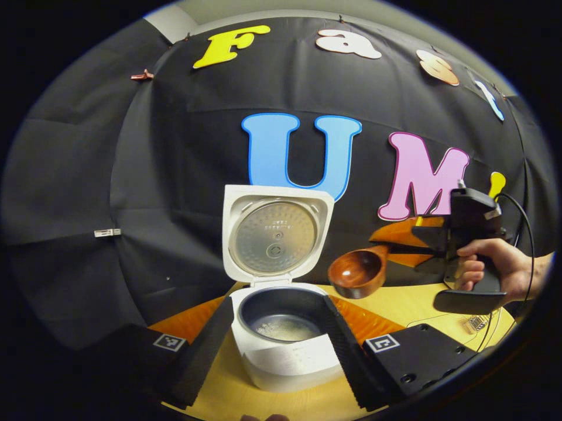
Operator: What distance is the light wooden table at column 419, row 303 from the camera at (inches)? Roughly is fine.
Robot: 19 in
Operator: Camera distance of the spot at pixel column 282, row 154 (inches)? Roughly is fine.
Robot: 19 in
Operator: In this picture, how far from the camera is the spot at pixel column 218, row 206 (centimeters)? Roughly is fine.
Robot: 57 cm
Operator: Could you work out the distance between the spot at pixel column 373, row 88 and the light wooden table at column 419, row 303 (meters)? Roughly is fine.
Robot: 0.87 m
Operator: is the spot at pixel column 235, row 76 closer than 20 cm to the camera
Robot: No
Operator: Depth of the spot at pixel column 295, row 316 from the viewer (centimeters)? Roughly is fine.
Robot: 42 cm
